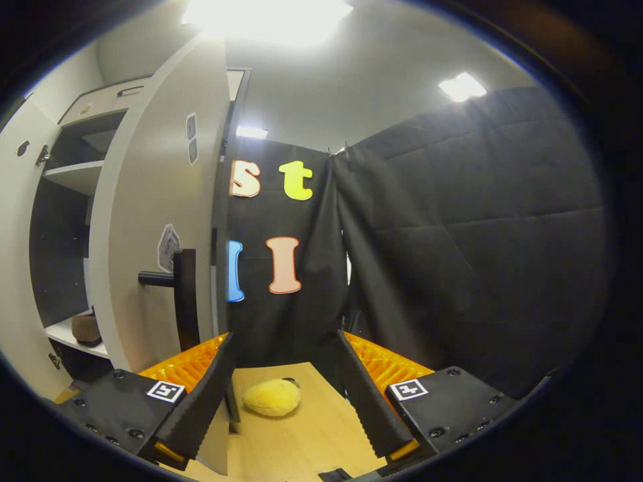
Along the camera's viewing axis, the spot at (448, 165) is 64.4 cm out.
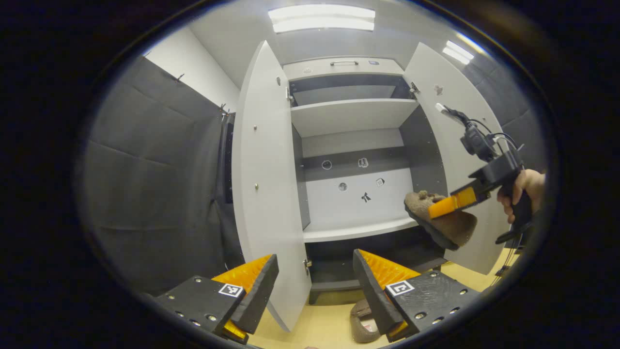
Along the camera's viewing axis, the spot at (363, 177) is 66.1 cm out.
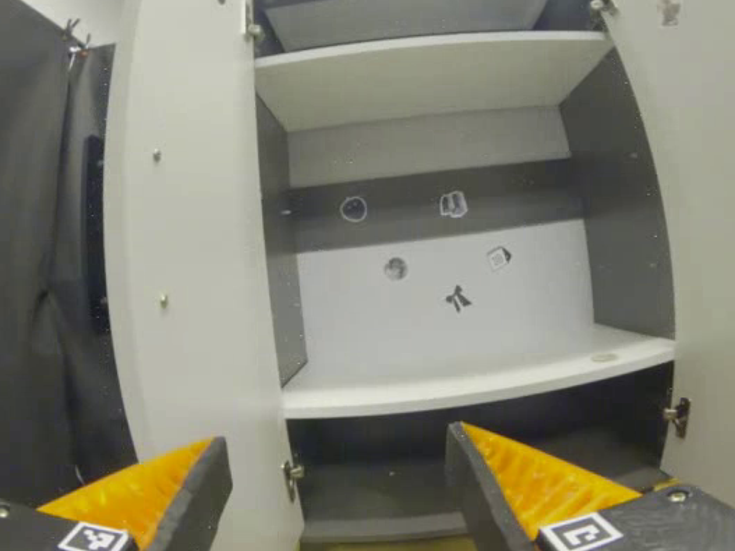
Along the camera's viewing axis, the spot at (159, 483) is 11.9 cm out.
